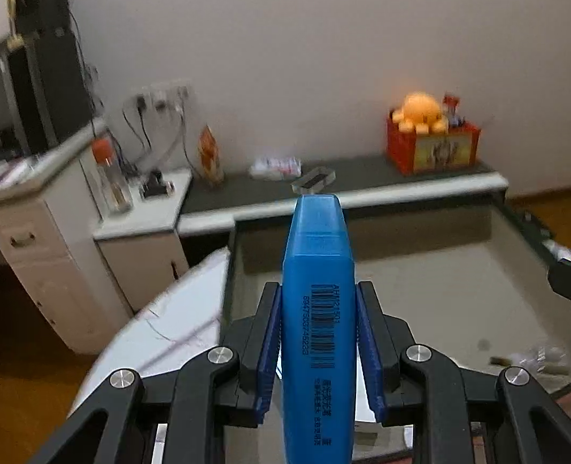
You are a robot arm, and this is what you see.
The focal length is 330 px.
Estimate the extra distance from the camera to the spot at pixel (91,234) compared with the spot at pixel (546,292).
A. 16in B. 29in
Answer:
B
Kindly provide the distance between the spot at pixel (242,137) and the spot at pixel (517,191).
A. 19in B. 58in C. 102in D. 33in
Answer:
B
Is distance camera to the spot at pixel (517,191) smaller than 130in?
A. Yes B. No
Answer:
A
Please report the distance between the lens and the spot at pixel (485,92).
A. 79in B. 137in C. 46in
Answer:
C
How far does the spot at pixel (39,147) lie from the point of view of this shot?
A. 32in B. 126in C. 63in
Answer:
A
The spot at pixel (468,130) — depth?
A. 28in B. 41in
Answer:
B
